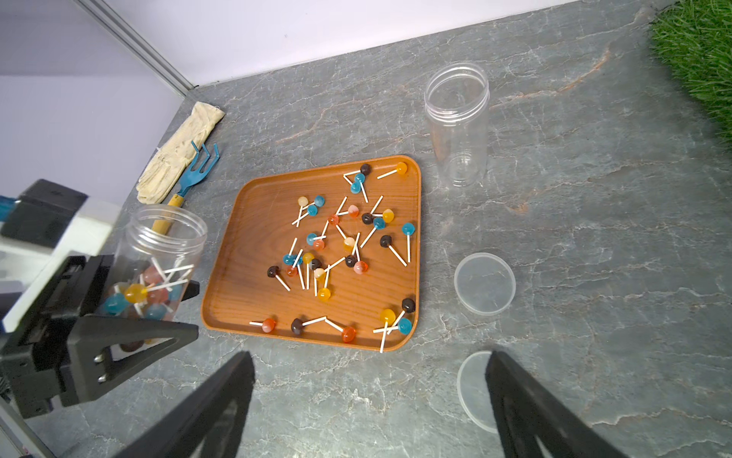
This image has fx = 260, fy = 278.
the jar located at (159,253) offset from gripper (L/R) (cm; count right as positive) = -16.0
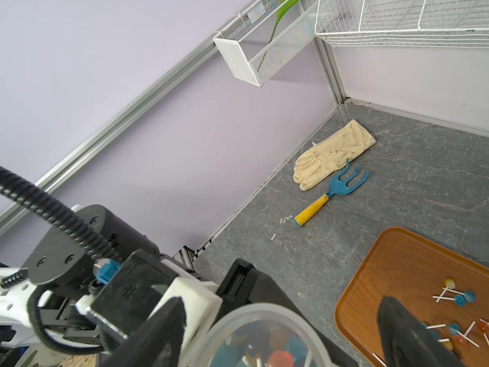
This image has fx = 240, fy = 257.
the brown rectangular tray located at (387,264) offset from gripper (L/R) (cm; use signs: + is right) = +20.4
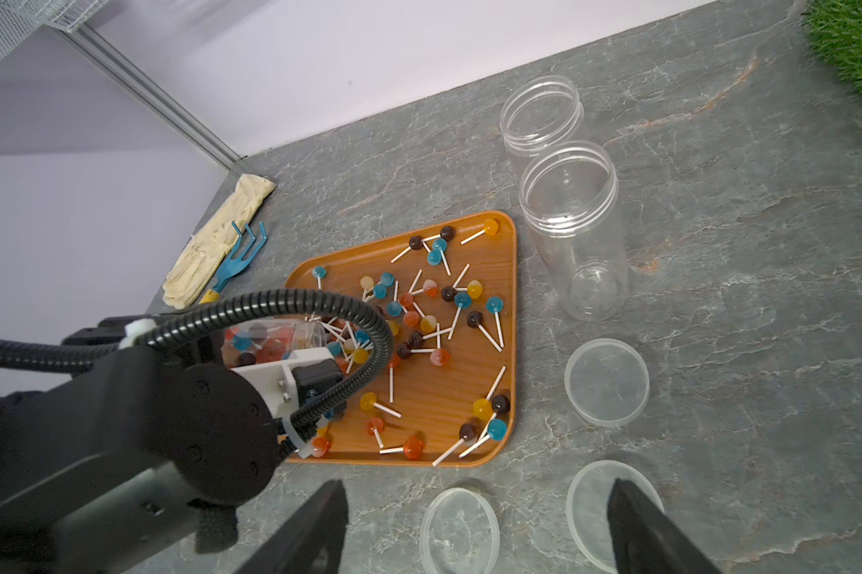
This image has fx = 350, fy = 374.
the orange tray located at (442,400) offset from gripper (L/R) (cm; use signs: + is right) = -2.9
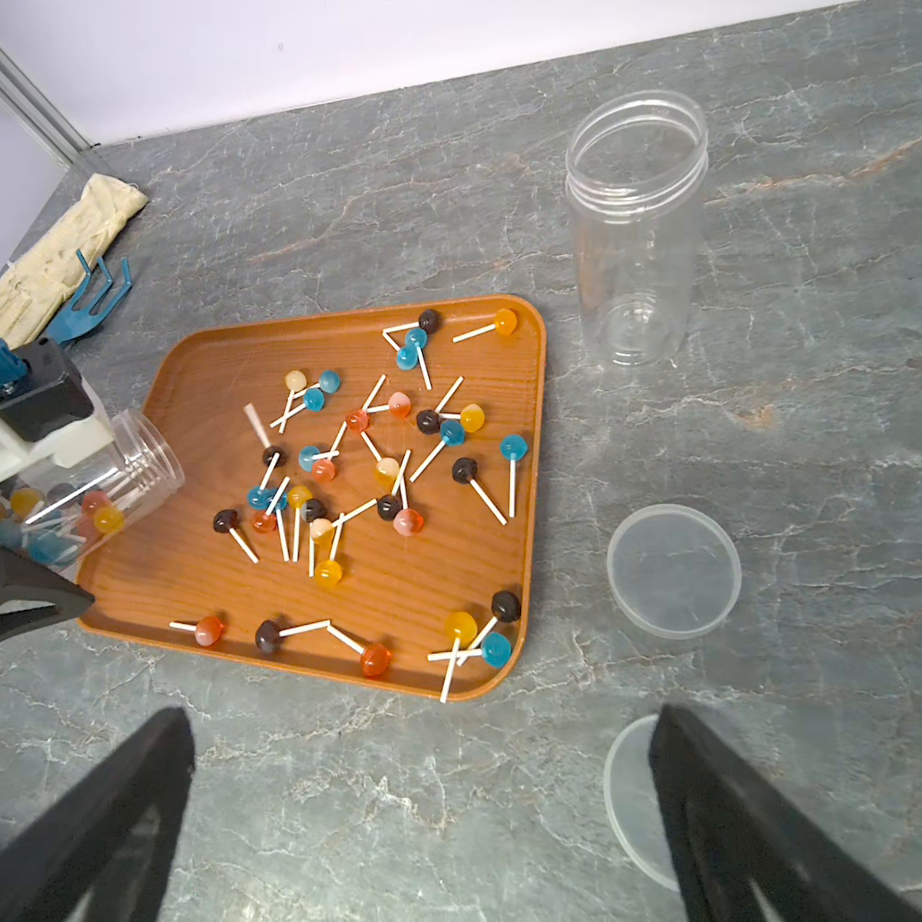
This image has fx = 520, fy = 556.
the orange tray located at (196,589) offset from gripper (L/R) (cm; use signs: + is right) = -14.1
